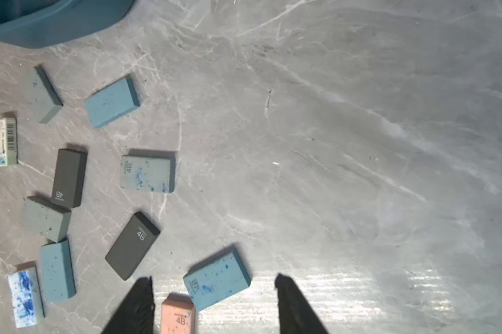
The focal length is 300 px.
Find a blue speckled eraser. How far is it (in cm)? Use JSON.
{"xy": [220, 279], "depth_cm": 21.4}
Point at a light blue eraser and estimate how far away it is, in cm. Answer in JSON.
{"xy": [56, 269], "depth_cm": 25.7}
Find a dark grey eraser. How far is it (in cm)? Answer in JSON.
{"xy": [71, 160], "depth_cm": 25.8}
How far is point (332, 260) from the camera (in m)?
0.202
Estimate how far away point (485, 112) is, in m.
0.181
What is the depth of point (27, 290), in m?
0.265
